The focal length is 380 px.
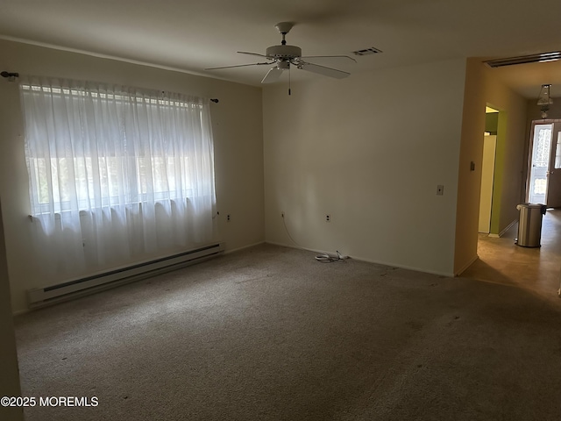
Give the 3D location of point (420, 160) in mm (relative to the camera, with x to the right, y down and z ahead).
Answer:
(1658, -587, 4484)

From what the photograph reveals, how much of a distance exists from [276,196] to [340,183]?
1188mm

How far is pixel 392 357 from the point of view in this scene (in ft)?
8.95

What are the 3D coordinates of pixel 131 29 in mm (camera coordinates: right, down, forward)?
(-1218, -1484, 3100)

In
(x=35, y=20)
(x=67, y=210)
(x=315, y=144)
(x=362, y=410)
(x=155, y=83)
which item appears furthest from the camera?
(x=315, y=144)

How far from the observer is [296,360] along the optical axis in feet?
8.86

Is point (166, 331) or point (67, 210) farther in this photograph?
point (67, 210)

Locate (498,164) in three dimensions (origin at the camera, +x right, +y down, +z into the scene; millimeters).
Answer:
(3655, -772, 6344)

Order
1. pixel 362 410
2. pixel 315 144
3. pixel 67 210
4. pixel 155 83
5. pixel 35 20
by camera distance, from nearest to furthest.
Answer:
pixel 362 410 < pixel 35 20 < pixel 67 210 < pixel 155 83 < pixel 315 144

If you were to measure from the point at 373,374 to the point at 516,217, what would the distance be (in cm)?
682

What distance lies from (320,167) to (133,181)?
99.3 inches

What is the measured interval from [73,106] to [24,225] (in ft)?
4.03

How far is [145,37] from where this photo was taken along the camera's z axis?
332cm

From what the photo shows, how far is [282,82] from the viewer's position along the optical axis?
18.0 ft

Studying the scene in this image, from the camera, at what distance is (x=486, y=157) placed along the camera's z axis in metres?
6.45

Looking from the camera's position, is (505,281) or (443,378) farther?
(505,281)

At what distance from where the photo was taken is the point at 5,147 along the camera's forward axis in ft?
11.0

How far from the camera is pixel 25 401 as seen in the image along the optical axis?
89.4 inches

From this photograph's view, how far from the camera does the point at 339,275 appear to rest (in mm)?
4543

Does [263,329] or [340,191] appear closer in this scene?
[263,329]

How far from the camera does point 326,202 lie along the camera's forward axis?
5418 millimetres

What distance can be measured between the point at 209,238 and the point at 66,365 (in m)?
2.69

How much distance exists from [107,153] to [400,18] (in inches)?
121
